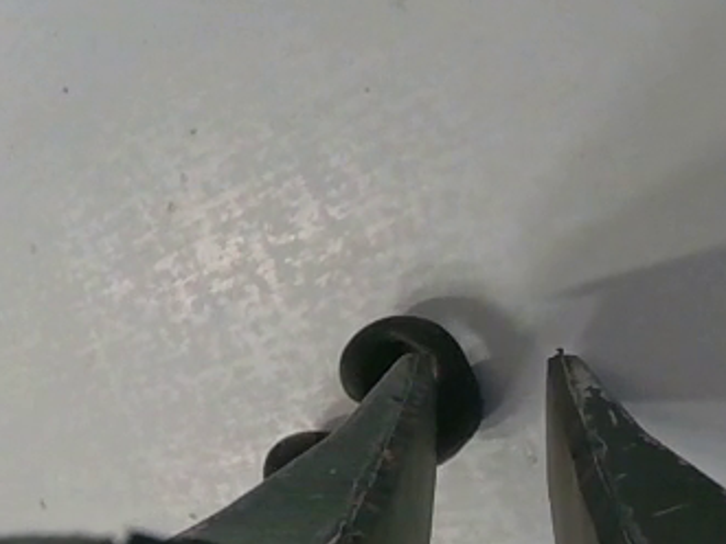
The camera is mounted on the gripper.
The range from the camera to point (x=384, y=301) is 169 mm.
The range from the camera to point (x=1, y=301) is 254 mm.
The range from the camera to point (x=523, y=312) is 151 mm.
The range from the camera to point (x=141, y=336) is 219 mm.
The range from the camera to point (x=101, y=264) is 221 mm.
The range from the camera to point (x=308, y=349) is 186 mm.
